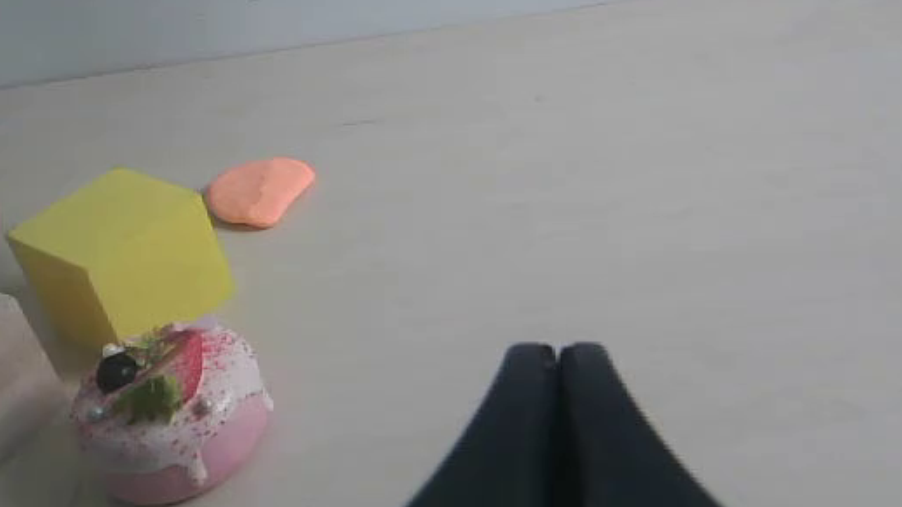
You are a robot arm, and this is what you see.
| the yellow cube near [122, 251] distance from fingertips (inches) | 12 |
